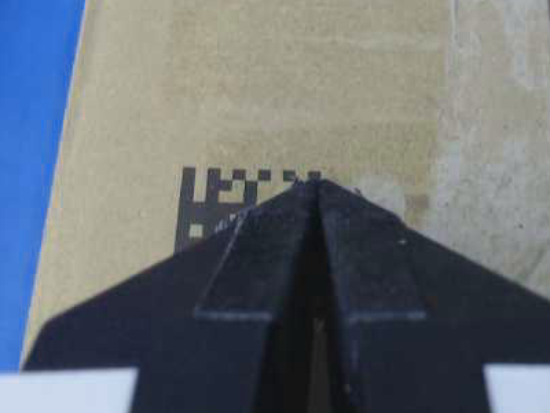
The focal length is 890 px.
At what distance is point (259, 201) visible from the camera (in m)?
0.160

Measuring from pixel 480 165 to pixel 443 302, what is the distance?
6.8cm

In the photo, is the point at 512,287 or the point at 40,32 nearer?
the point at 512,287

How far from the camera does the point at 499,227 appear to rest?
0.158m

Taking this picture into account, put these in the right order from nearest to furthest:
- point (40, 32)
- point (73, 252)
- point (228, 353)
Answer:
point (228, 353) → point (73, 252) → point (40, 32)

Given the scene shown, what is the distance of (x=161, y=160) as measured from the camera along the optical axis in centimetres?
16.4

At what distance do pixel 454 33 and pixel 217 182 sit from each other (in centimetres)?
5.6

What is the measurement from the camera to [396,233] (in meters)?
0.127

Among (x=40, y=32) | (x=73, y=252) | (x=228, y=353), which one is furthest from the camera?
(x=40, y=32)

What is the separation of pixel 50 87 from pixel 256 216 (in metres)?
0.206

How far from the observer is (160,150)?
16.5 centimetres

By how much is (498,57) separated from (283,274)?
8.6 centimetres

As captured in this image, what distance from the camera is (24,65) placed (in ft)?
1.061

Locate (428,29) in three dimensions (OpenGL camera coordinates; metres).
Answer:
(0.030, 0.035, -0.175)

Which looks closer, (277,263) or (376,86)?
(277,263)

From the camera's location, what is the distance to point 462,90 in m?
0.169

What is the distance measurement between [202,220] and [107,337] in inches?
2.56

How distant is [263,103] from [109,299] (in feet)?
0.234

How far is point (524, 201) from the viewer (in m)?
0.160

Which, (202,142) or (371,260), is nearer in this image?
(371,260)

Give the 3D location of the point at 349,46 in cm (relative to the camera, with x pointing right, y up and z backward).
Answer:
(1.5, 3.1, -17.4)

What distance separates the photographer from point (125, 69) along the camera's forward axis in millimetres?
173

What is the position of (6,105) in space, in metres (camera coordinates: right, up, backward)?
(-0.094, 0.035, -0.317)
